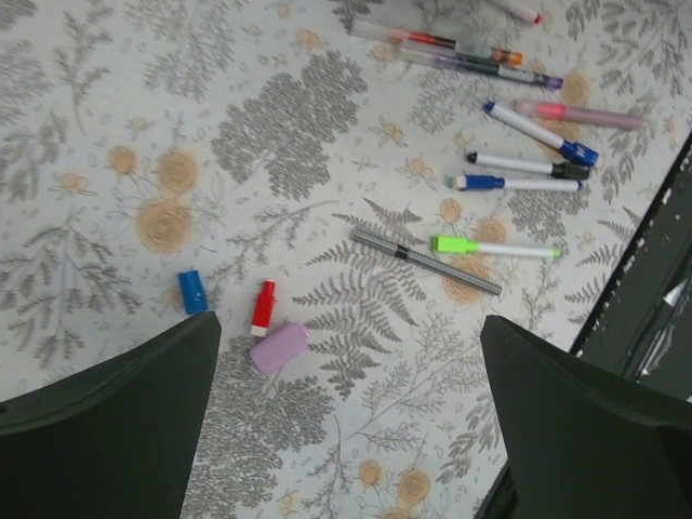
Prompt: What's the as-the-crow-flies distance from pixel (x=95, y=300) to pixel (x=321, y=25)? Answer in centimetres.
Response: Roughly 26.6 centimetres in a straight line.

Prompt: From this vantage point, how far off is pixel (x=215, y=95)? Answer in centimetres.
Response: Somewhere near 34.9 centimetres.

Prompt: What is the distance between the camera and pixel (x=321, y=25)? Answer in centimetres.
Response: Estimated at 36.0 centimetres.

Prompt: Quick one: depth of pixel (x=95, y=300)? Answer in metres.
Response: 0.339 metres or so.

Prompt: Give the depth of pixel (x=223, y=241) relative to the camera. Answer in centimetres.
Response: About 35.1 centimetres from the camera.

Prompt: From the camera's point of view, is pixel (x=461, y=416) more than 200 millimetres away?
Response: yep

